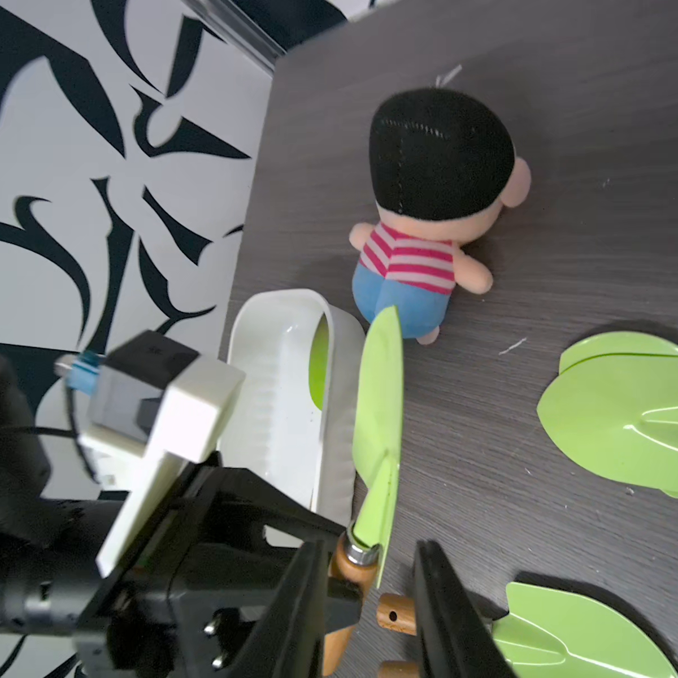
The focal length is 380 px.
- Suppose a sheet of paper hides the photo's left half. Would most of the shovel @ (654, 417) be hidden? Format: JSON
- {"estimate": "no"}
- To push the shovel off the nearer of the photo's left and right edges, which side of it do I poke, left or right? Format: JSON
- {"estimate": "left"}
